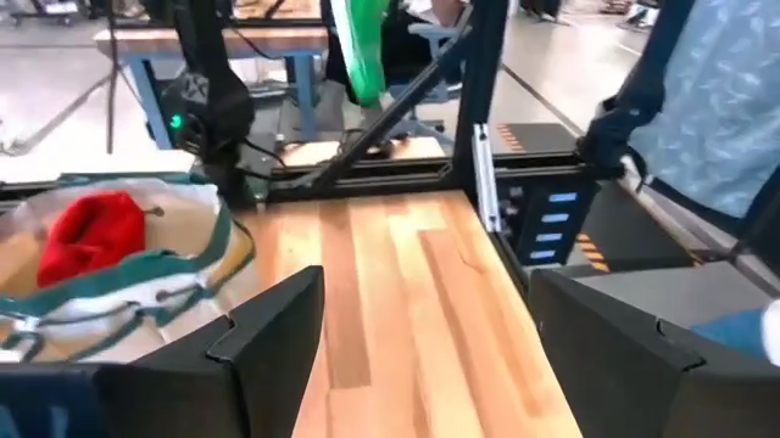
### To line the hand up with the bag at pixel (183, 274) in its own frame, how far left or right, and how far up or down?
17.8 cm to the left, then 9.1 cm down

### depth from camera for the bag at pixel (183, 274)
31.4 cm

